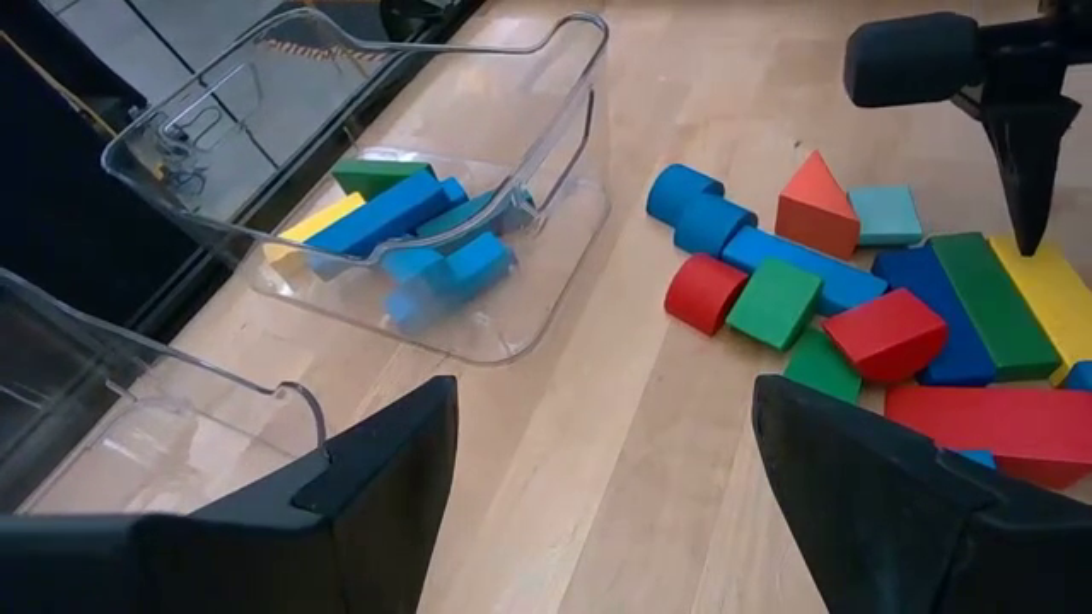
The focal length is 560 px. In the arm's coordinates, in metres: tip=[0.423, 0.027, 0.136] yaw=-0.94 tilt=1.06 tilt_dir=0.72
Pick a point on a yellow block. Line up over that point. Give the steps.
Yellow block: at (1055, 292)
Going straight down, the gripper lands at: (635, 587)
Error right in the picture ≈ 0.190 m
Error up in the picture ≈ 0.101 m
Picture right, in the arm's axes = (cos(yaw), sin(yaw)) = (cos(-0.94), sin(-0.94)) = (0.590, -0.808)
Picture up, in the arm's axes = (-sin(yaw), cos(yaw)) = (0.808, 0.590)
Move = error right × picture right + error up × picture up = 0.190 × (0.590, -0.808) + 0.101 × (0.808, 0.590) = (0.194, -0.094) m
Goal = tip + move = (0.423, 0.027) + (0.194, -0.094) = (0.617, -0.067) m
Length of the move = √(0.194² + (-0.094)²) = 0.216 m
Lined up already (within 0.02 m)? 0.216 ≥ 0.02, so no
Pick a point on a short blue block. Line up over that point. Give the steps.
Short blue block: at (679, 185)
Going straight down, the gripper lands at: (635, 587)
Error right in the picture ≈ 0.045 m
Error up in the picture ≈ 0.200 m
Picture right, in the arm's axes = (cos(yaw), sin(yaw)) = (cos(-0.94), sin(-0.94)) = (0.590, -0.808)
Picture up, in the arm's axes = (-sin(yaw), cos(yaw)) = (0.808, 0.590)
Move = error right × picture right + error up × picture up = 0.045 × (0.590, -0.808) + 0.200 × (0.808, 0.590) = (0.188, 0.082) m
Goal = tip + move = (0.423, 0.027) + (0.188, 0.082) = (0.611, 0.109) m
Length of the move = √(0.188² + 0.082²) = 0.205 m
Lined up already (within 0.02 m)? 0.205 ≥ 0.02, so no
